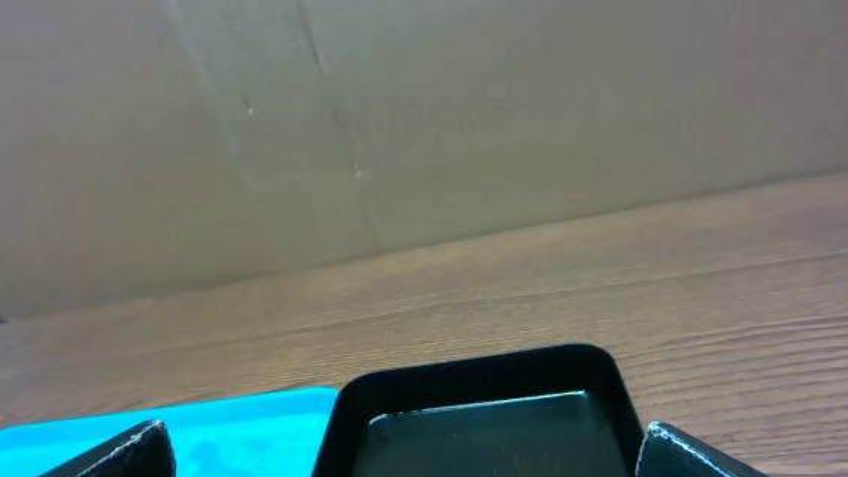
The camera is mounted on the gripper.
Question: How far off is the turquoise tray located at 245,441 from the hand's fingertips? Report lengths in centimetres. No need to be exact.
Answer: 34 cm, roughly.

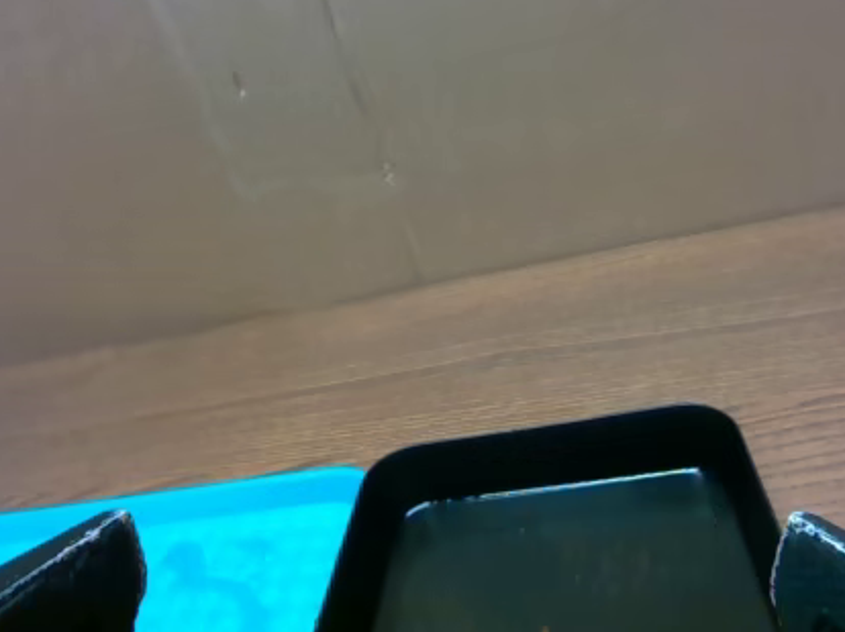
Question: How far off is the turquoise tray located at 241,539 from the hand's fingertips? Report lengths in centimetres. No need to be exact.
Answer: 34 cm, roughly.

